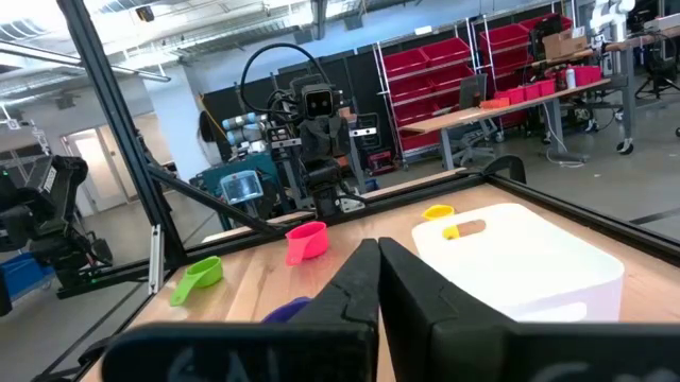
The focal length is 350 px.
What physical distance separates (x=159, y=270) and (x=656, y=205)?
2.663 meters

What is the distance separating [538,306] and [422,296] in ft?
0.760

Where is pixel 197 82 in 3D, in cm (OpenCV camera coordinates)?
(-203.2, -157.2, 484.4)

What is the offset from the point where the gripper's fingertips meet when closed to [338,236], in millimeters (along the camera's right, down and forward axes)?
(-16, 67, 583)

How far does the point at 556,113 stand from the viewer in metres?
3.389

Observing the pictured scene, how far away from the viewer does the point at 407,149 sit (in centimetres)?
424.6

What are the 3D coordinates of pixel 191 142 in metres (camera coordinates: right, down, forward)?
(-2.122, -0.723, 4.888)

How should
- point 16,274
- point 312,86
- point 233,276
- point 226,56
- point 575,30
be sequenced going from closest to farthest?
point 312,86 → point 233,276 → point 16,274 → point 575,30 → point 226,56

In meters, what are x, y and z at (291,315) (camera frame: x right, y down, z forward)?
(-0.053, 0.131, 0.370)

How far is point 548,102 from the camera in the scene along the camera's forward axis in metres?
3.389

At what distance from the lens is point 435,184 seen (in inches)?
31.54

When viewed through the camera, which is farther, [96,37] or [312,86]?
[96,37]

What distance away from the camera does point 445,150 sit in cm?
340.9

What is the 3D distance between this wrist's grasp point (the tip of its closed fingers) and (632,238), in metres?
0.442

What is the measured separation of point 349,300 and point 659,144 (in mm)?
4054

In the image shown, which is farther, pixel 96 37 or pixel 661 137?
pixel 661 137

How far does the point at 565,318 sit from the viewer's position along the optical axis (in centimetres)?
25.4

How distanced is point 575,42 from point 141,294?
13.680 feet

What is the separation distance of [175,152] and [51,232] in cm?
458.2

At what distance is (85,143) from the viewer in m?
4.300

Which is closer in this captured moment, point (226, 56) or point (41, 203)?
point (41, 203)

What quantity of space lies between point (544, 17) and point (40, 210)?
483.9 centimetres

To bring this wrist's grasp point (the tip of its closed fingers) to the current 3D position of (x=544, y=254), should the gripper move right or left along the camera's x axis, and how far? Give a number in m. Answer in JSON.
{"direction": "right", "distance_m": 0.211}

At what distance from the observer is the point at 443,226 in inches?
17.03

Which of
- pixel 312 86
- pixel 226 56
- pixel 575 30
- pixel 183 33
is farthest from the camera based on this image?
pixel 226 56

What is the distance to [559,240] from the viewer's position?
1.121ft

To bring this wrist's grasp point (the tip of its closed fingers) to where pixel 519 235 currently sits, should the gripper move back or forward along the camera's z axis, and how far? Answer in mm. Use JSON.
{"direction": "forward", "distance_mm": 308}
